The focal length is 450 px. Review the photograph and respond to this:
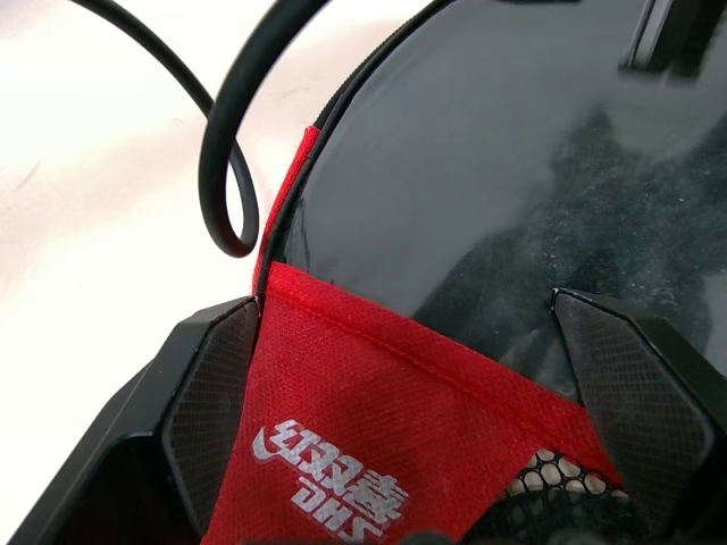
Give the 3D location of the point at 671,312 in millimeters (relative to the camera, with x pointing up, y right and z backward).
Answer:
(-9, 69, -97)

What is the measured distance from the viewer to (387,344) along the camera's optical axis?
10.4cm

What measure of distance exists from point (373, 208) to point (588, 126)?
2.38 inches

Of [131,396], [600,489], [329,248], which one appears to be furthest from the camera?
[329,248]

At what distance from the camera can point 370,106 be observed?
130mm

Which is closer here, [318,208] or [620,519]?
[620,519]

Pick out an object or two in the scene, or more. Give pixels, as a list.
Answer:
- black cable [228,170]
- black mesh pocket [554,513]

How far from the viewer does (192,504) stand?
2.61 inches

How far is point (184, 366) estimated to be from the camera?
6.8cm

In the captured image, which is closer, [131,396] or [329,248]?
[131,396]

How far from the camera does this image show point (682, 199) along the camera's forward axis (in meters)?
0.106

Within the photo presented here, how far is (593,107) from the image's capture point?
0.117 m

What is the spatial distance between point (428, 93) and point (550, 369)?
0.081m

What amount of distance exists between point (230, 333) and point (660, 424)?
7.3 centimetres

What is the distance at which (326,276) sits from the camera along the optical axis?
11.6 centimetres

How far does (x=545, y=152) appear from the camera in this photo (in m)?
0.117

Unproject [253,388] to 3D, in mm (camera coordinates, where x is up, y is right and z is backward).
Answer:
(-26, -24, -102)

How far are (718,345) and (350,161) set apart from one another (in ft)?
0.314
